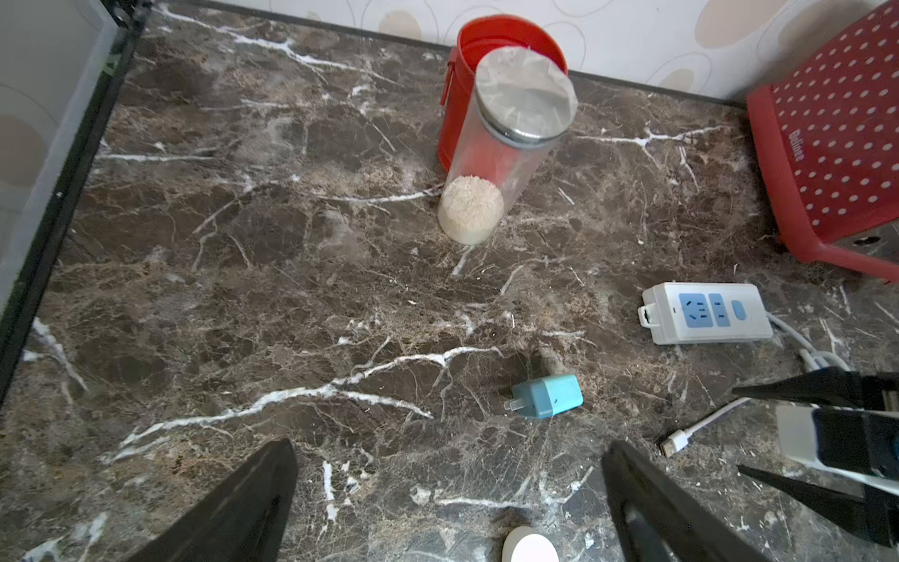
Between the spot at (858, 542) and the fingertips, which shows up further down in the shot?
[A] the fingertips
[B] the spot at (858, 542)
B

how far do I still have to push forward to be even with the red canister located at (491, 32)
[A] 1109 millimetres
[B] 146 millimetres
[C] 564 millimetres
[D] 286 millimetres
D

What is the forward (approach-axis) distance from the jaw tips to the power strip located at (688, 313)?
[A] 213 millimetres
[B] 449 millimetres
A

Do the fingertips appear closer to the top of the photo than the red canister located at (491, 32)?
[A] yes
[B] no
B

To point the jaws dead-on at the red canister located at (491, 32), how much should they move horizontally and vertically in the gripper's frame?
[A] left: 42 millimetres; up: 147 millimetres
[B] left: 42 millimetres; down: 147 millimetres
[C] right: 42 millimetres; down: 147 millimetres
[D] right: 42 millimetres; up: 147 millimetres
D

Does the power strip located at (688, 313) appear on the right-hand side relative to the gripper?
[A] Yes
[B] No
A

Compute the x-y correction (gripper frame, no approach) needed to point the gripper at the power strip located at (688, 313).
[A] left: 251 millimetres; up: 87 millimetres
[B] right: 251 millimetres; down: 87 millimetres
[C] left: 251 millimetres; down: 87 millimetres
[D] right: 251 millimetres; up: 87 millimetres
B

